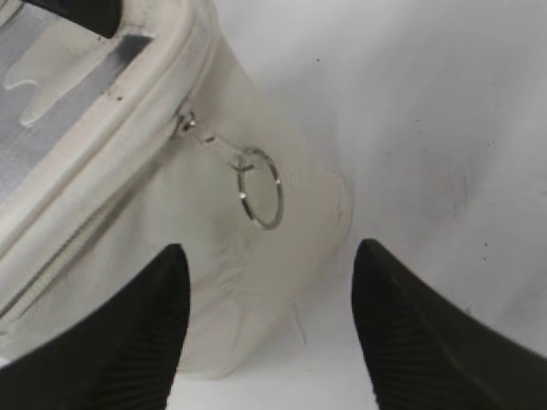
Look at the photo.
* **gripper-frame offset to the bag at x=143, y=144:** left 34mm, up 38mm, forward 7mm
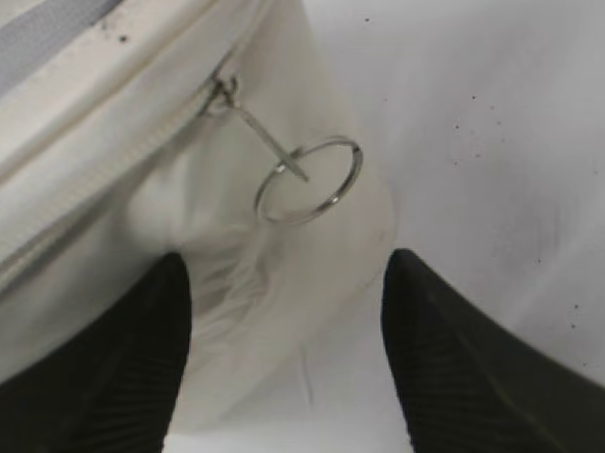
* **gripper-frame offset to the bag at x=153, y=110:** left 21mm, up 52mm, back 22mm
